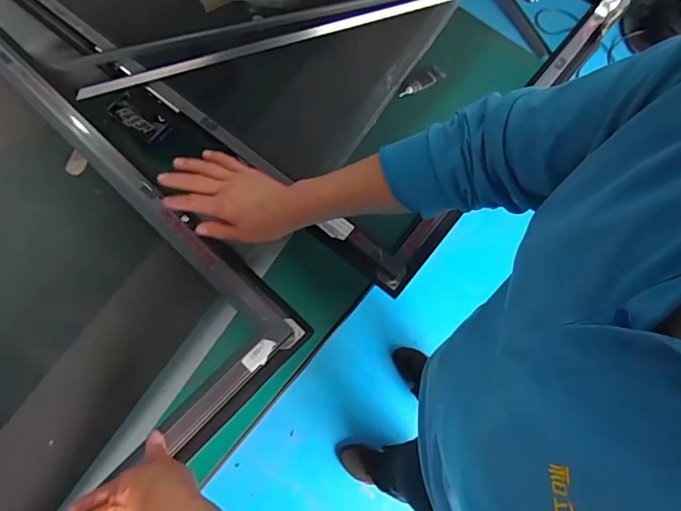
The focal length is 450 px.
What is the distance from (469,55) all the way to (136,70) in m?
0.60

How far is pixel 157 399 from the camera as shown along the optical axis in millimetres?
571

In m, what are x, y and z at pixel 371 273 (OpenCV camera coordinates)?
(0.041, 0.024, 0.596)

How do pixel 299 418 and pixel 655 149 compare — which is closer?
pixel 655 149

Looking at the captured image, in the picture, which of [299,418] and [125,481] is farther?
[299,418]

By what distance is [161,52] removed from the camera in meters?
0.67

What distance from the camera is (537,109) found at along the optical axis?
360mm

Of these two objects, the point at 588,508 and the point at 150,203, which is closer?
the point at 588,508

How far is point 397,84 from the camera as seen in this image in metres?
0.80

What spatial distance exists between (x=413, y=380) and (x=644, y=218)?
3.873 feet

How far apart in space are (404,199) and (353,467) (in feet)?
3.43

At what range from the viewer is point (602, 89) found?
313mm

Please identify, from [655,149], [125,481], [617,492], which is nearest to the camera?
[617,492]

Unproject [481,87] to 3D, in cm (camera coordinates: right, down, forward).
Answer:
(28.3, -33.7, 89.7)

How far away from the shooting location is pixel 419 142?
46.8 centimetres

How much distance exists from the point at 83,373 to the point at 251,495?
918 mm

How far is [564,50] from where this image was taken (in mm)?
673

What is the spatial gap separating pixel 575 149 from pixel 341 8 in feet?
1.71

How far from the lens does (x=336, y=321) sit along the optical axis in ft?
2.33

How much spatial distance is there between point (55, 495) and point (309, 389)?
873 mm

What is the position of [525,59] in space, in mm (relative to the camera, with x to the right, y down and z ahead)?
(380, -401, 909)

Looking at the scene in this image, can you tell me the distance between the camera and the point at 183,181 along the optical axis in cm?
53.1

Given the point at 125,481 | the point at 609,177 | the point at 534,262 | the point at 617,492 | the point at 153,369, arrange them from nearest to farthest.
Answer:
the point at 617,492 < the point at 609,177 < the point at 534,262 < the point at 125,481 < the point at 153,369
